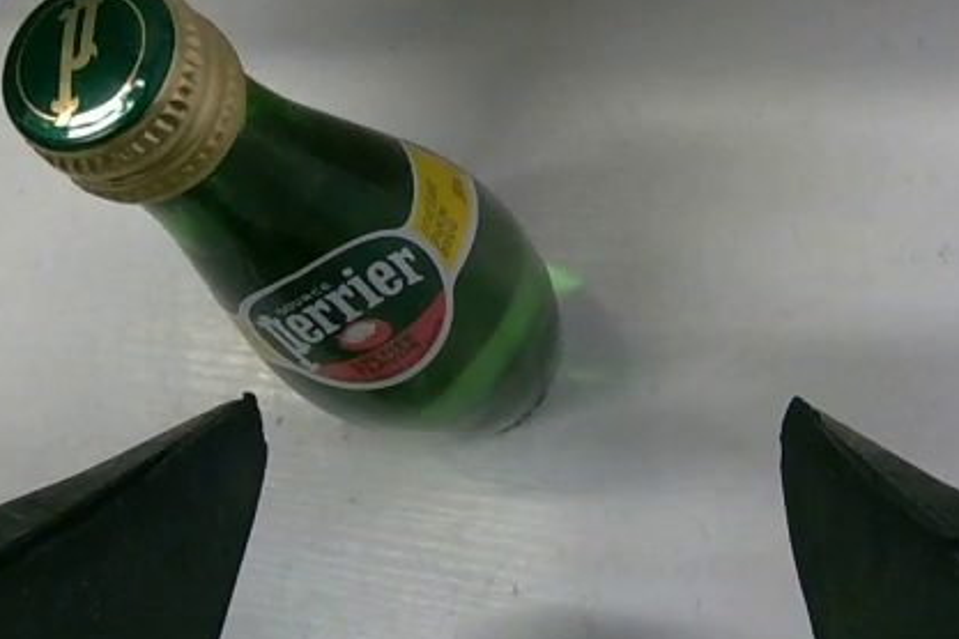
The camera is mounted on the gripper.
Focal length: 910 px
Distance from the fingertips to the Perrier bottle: 4.3 cm.
